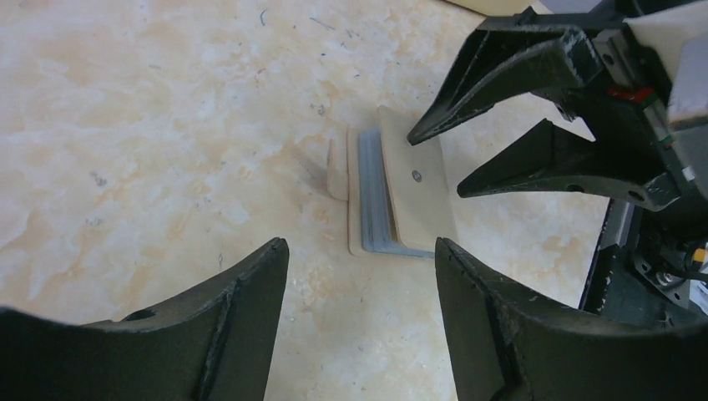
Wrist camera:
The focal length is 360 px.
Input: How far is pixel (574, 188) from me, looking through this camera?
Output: 20.6 centimeters.
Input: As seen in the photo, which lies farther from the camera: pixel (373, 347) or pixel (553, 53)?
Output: Pixel (373, 347).
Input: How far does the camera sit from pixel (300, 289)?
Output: 21.9 centimeters.
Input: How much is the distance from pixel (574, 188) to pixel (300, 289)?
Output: 17.2 centimeters.
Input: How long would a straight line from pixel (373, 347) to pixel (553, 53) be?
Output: 18.2 centimeters.
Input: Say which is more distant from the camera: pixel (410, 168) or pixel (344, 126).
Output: Pixel (344, 126).
